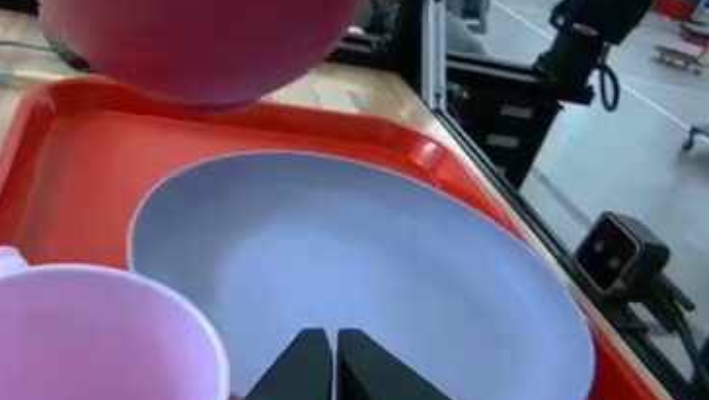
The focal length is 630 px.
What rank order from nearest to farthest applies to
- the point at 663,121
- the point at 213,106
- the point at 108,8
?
the point at 108,8 → the point at 213,106 → the point at 663,121

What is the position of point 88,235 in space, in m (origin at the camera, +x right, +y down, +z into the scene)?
(-0.159, 0.020, 0.360)

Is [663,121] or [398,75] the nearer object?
[398,75]

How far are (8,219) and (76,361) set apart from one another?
0.173 m

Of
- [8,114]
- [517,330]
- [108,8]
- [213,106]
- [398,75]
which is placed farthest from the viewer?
[398,75]

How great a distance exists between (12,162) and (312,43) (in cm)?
23.7

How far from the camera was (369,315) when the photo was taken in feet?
1.188

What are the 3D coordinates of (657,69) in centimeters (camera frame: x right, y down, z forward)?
(211.5, -90.8, 480.4)

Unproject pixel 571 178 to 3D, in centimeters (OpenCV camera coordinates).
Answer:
(96.1, -8.9, 297.5)

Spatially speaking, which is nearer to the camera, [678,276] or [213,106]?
[213,106]

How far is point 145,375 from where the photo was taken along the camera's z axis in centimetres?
20.8

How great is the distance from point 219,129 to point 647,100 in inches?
167.88

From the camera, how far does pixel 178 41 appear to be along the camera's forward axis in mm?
219

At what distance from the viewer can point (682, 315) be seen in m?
0.414

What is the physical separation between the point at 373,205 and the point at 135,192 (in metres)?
0.164

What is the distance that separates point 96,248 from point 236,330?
0.103m

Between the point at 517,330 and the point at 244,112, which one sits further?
the point at 244,112

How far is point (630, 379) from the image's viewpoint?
1.158ft

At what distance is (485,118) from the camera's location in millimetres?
877

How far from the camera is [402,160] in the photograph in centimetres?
57.7

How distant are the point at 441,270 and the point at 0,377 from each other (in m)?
0.286

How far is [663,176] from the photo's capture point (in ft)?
10.874

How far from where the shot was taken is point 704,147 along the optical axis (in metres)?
3.950
